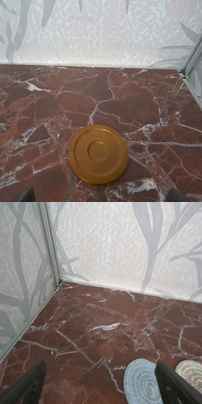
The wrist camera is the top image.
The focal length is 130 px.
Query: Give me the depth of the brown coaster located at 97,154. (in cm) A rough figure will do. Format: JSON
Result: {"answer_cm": 24}
